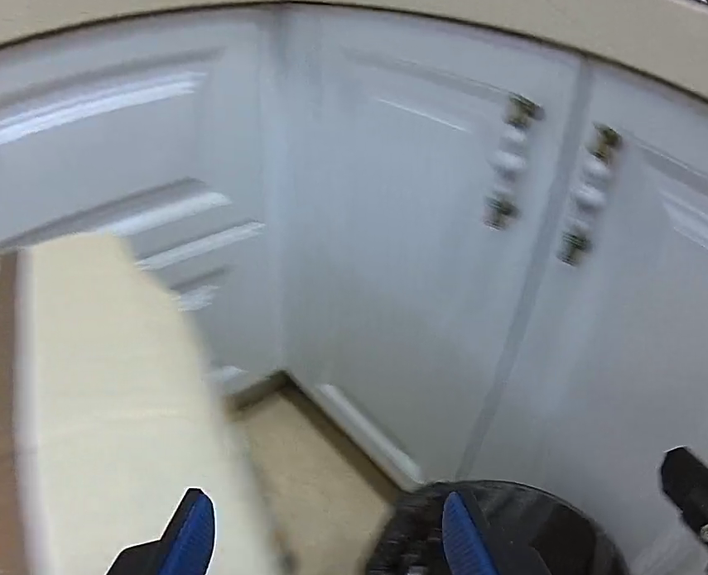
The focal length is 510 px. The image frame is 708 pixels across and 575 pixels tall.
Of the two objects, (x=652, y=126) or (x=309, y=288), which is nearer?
(x=652, y=126)

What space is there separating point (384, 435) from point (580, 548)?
1.210 ft

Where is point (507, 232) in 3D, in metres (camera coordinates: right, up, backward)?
(0.140, 0.054, -0.454)

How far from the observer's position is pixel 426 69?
1.511 feet

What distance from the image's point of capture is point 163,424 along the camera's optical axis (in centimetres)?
21.2

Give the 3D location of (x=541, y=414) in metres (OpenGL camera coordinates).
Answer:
(0.193, -0.124, -0.487)

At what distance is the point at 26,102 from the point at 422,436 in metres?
0.634

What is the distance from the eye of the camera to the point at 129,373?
23.7cm

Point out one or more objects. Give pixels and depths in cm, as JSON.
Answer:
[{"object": "black bin", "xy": [570, 568], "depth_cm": 42.0}]

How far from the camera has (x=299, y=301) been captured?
807mm

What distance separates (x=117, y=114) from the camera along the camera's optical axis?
0.513m

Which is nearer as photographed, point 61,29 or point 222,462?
point 222,462

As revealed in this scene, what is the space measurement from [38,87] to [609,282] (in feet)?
1.881

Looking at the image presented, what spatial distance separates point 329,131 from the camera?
605 mm

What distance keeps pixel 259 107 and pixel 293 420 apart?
594mm

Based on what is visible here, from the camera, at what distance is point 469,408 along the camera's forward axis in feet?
1.868

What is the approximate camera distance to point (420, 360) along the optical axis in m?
0.615

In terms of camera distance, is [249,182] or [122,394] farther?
[249,182]
